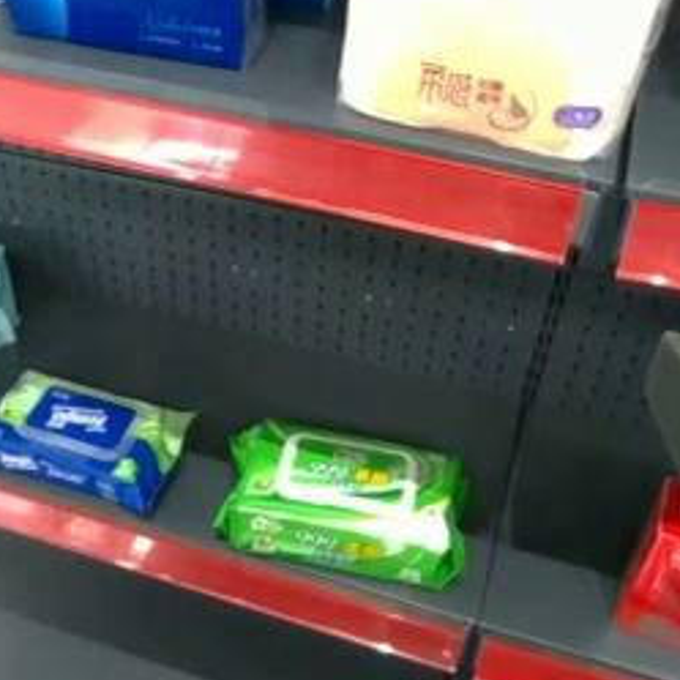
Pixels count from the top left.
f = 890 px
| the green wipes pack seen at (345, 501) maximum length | 17.4 cm. |
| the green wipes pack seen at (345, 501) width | 10.9 cm. |
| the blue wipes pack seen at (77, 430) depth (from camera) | 76.6 cm. |
